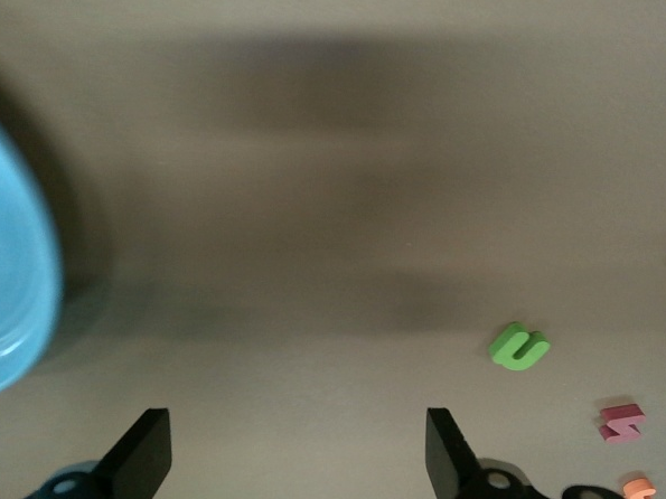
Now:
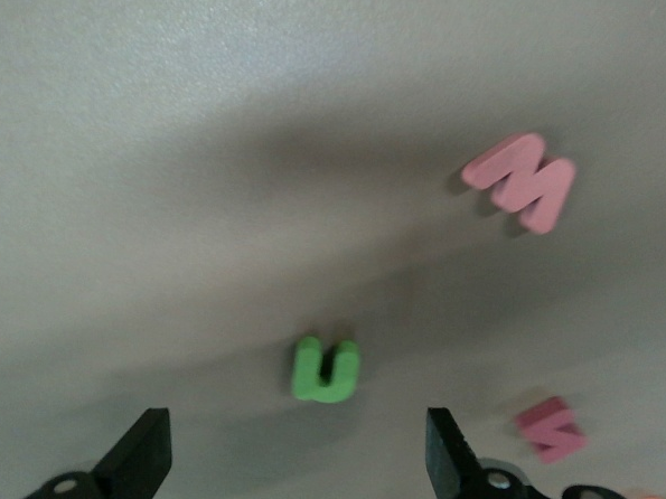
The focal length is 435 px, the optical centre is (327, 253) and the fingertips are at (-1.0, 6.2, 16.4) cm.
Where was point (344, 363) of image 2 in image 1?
[537, 347]
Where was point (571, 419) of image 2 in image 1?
[640, 417]
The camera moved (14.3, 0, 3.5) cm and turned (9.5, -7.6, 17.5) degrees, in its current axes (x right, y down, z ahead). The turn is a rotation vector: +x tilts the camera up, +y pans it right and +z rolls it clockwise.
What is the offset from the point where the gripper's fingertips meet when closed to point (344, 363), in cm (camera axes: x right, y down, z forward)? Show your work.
Match in image 1: (537, 347)
Lens distortion: small
With the camera's turn undone = (537, 347) rotated by (-9.5, 7.6, -17.5) degrees = (657, 349)
Disparity in x = 657 - 344 = 313 px
Pixels from centre = 657 - 327 = 330 px
Depth = (focal length × move right - pixels from centre × move ahead) / disparity = (435 × 14.3 - 330 × 3.5) / 313 = (6220.5 - 1155) / 313 = 5065.5 / 313 = 16.2 cm
Right of the camera = (x - centre x) × depth / focal length = (344 - 327) × 16.2 / 435 = 0.6 cm
Down from the camera = (y - centre y) × depth / focal length = (363 - 253) × 16.2 / 435 = 4.1 cm
Offset = (right, down, depth) - fingertips = (0.6, 4.1, 16.2) - (-1.0, 6.2, 16.4) = (1.6, -2.1, -0.2) cm
Between the fingers? no
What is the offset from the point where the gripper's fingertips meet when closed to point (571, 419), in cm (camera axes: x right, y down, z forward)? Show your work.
Match in image 1: (640, 417)
Lens distortion: small
With the camera's turn undone = (640, 417) rotated by (-9.5, 7.6, -17.5) degrees = (819, 396)
Disparity in x = 819 - 571 = 248 px
Pixels from centre = 819 - 327 = 492 px
Depth = (focal length × move right - pixels from centre × move ahead) / disparity = (435 × 14.3 - 492 × 3.5) / 248 = (6220.5 - 1722) / 248 = 4498.5 / 248 = 18.1 cm
Right of the camera ≈ 10.3 cm
Down from the camera ≈ 7.0 cm
Offset = (right, down, depth) - fingertips = (10.3, 7.0, 18.1) - (-1.0, 6.2, 16.4) = (11.3, 0.8, 1.7) cm
Between the fingers? no
